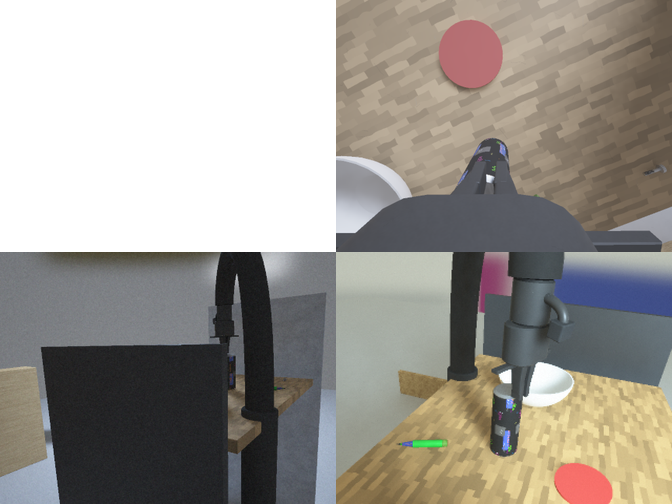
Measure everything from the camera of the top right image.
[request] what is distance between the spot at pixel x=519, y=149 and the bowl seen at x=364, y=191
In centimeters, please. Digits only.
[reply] 28
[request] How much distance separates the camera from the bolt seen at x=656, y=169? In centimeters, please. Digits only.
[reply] 26
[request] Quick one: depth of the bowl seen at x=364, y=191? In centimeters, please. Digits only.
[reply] 27
